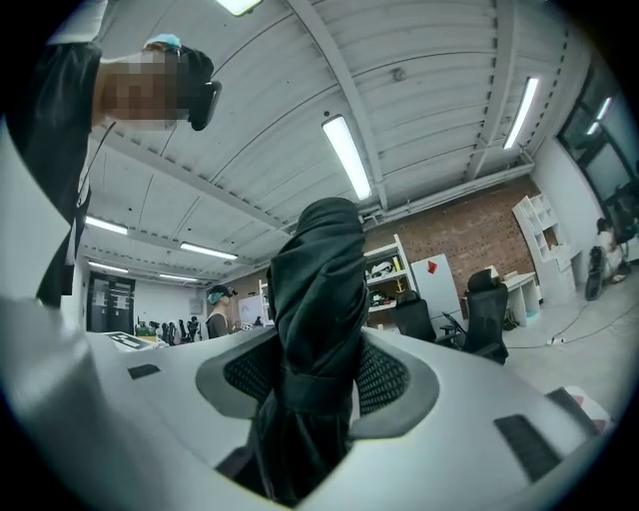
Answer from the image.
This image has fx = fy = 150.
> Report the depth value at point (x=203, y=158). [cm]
About 133.1 cm.
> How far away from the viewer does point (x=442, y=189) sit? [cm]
It's about 254.8 cm away.
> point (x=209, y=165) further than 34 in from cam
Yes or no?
yes
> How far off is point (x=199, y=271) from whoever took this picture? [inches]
Close to 177.4 in.
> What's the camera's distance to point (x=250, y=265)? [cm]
It's 442.8 cm away.
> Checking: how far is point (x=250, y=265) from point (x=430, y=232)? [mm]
Roughly 4732 mm.
